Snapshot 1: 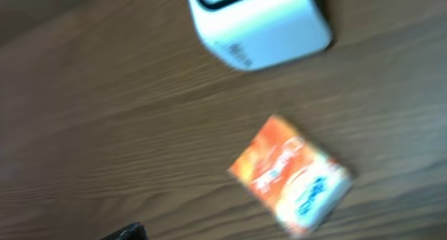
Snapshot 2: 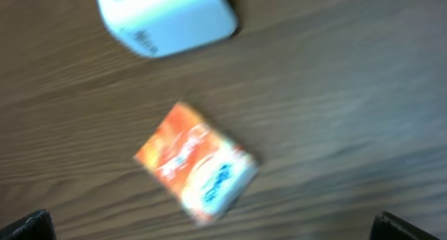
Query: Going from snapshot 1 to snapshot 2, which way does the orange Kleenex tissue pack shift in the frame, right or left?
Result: Left
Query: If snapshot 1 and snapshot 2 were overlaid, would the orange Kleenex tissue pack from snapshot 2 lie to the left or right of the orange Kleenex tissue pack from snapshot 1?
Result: Left
